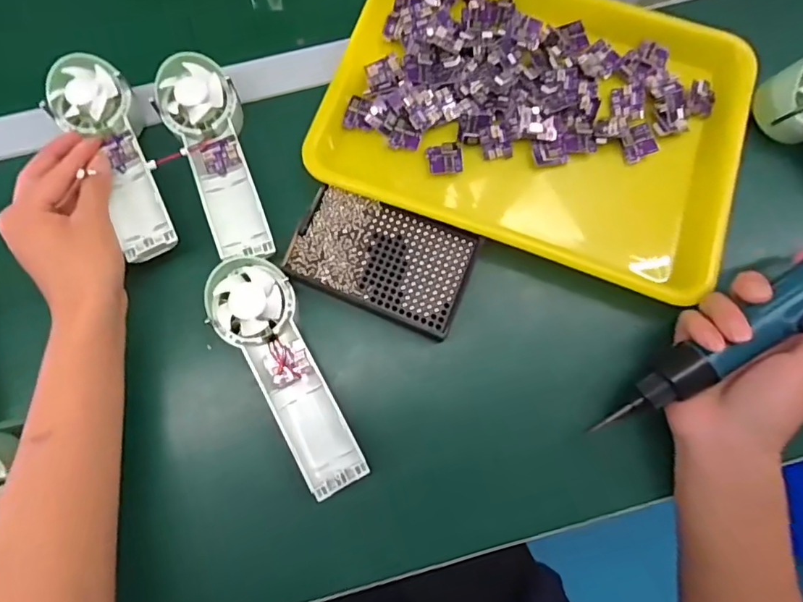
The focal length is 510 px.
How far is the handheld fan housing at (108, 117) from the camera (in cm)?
41.1
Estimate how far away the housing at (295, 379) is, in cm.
36.3
